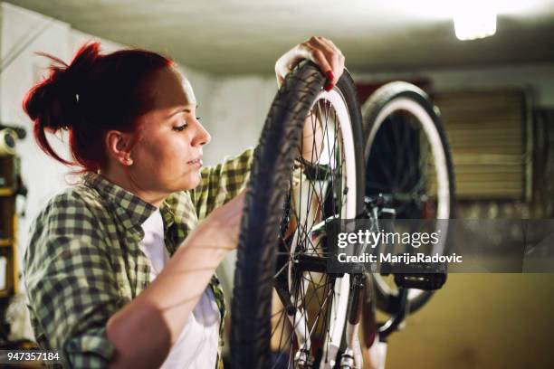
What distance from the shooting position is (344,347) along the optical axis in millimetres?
1066

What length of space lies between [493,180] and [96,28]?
362cm

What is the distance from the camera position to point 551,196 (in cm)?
461

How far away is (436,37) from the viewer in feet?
12.2

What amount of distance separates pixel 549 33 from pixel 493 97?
121 cm

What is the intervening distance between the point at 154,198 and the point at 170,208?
105 millimetres

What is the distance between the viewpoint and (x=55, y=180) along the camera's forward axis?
3.50 meters

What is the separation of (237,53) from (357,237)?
357 cm

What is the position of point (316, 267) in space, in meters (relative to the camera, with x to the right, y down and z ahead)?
(0.07, 0.15, 0.94)

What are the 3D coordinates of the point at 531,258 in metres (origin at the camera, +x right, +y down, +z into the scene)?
(0.64, 0.19, 1.28)

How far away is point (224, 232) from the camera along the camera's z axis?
723 mm

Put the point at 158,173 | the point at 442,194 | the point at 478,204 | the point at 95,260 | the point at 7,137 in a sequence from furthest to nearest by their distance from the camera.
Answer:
the point at 478,204, the point at 7,137, the point at 442,194, the point at 158,173, the point at 95,260

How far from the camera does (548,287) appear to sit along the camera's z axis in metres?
2.12

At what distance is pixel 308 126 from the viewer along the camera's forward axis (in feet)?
3.51

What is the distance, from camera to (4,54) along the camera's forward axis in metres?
3.05

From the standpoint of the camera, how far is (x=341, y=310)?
1211 millimetres

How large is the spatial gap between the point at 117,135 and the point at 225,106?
191 inches

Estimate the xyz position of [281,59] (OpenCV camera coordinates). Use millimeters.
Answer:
(7, -221, 901)

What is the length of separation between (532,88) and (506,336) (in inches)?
132

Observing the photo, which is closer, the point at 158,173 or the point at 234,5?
the point at 158,173

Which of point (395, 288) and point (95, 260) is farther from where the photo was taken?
point (395, 288)

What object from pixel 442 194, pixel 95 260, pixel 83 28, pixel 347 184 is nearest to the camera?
pixel 95 260

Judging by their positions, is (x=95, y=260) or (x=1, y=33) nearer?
(x=95, y=260)
